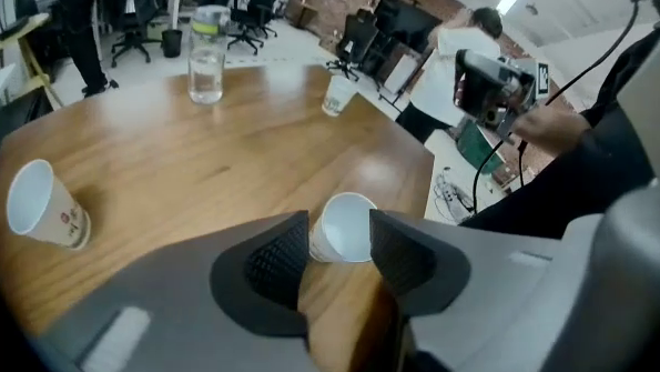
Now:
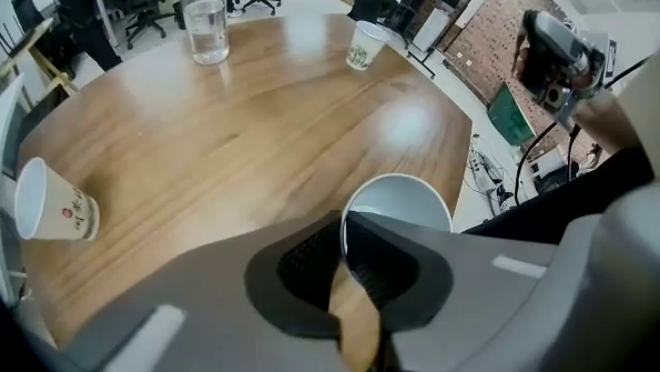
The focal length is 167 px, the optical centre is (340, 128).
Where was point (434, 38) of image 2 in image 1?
[403, 81]
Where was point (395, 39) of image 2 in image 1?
[367, 84]
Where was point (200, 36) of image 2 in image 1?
[198, 77]
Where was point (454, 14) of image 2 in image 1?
[421, 60]
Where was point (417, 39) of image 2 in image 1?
[388, 82]
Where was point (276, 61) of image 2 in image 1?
[262, 106]
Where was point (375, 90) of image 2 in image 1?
[346, 133]
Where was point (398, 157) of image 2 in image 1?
[366, 188]
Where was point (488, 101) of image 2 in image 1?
[456, 135]
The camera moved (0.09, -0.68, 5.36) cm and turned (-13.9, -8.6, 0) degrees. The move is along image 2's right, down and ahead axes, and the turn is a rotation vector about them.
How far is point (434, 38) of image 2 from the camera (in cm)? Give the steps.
Match in image 1: (403, 81)
Lens distortion: too large to triangulate
Depth ~ 274.7 cm
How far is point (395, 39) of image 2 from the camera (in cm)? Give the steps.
Match in image 1: (367, 84)
Lens distortion: too large to triangulate
Depth ~ 275.3 cm
